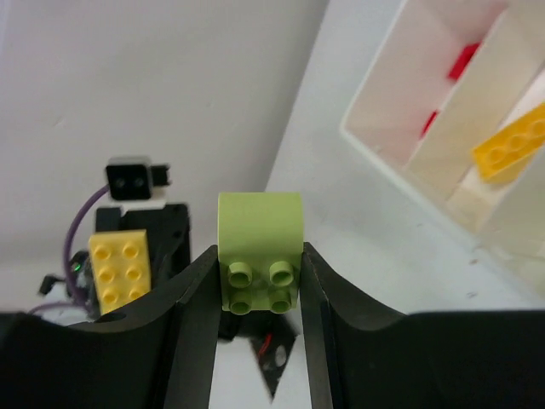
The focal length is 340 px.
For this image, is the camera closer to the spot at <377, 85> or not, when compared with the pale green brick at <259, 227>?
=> no
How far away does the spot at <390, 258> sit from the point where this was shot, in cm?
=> The camera is 36.3 cm from the spot at <390, 258>.
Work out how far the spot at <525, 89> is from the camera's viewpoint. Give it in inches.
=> The camera is 10.3 in from the spot at <525, 89>.
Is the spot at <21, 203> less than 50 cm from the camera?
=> no
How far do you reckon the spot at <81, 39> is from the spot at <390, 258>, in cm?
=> 68.2 cm or so.
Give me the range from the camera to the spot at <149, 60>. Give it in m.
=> Maybe 0.687 m.
